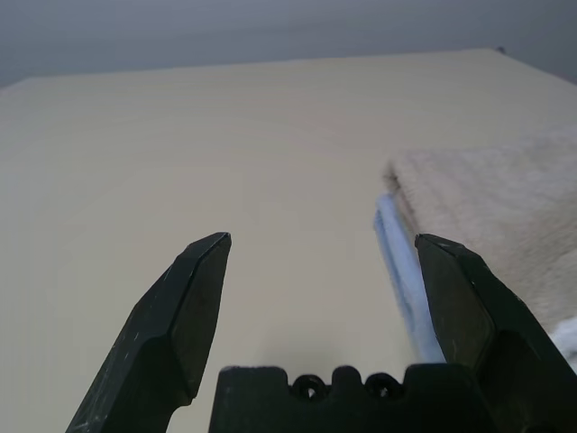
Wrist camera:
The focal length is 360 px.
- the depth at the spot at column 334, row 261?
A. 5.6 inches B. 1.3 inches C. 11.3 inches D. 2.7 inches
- C
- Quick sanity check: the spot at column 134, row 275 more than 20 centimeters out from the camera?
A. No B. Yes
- B
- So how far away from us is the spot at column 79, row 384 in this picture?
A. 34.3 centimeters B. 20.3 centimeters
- B
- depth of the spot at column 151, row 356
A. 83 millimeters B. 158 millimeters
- A
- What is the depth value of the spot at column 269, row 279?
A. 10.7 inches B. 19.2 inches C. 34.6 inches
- A
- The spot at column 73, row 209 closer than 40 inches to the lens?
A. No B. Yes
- B
